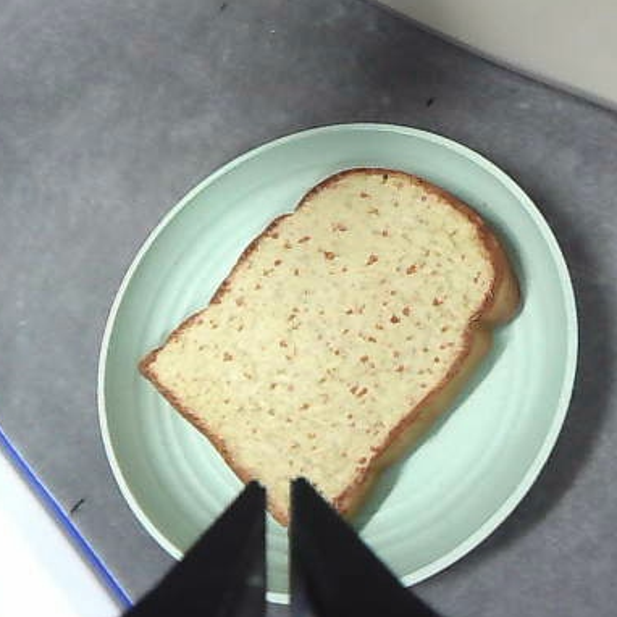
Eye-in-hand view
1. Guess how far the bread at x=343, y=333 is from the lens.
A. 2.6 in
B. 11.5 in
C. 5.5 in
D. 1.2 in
B
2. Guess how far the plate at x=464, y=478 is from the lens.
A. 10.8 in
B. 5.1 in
A
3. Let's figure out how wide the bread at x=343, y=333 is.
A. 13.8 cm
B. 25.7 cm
A
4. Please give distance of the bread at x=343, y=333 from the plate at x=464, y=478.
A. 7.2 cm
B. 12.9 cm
A
